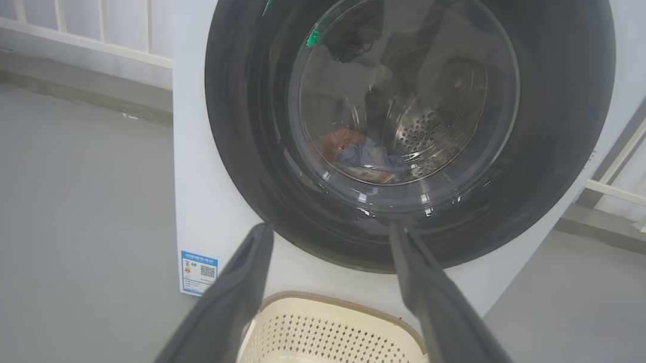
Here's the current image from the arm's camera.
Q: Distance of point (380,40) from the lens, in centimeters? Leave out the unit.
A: 34.9
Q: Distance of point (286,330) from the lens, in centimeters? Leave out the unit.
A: 50.0
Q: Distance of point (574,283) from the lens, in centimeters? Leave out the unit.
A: 86.1
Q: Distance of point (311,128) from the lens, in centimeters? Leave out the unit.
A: 40.8
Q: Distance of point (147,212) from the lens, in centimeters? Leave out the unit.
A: 75.3
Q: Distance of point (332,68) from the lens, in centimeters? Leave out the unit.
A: 37.2
